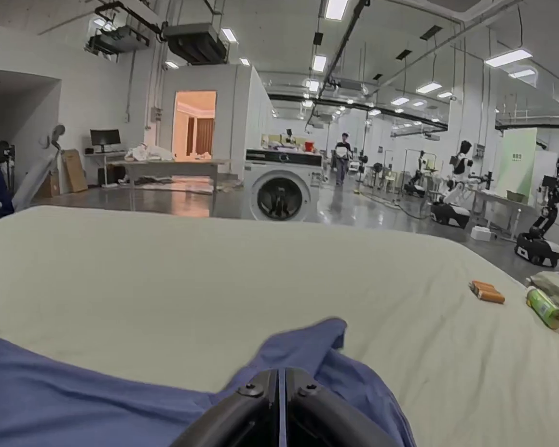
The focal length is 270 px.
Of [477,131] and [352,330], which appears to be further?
[477,131]

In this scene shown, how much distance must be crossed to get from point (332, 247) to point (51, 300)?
0.706 meters

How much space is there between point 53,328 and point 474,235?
4640 millimetres

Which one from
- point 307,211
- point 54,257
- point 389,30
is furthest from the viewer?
point 389,30

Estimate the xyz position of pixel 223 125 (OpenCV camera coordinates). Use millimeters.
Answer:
(-1402, -2477, 6580)

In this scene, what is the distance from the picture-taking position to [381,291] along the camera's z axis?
1.738ft

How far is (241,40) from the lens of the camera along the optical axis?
25.387 ft

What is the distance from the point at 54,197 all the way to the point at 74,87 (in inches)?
89.81

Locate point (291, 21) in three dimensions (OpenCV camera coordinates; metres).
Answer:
(0.308, -6.364, 7.169)

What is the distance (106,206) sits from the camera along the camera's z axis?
359.6 centimetres

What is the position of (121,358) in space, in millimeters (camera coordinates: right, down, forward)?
(-209, 170, 291)

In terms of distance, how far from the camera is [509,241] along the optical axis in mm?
3648

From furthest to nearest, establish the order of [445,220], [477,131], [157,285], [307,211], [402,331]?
[477,131]
[445,220]
[307,211]
[157,285]
[402,331]

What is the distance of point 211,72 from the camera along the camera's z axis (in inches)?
245.12

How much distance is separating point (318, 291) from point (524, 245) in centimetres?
398.6

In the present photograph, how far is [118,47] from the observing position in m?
4.855

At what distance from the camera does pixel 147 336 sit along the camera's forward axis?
34.0cm

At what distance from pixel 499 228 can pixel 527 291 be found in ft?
17.294

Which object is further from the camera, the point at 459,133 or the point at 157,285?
the point at 459,133

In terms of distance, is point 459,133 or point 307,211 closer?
point 307,211

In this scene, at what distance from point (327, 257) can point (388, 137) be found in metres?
7.915

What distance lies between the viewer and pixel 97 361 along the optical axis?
0.899 feet

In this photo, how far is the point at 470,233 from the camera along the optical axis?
152.37 inches
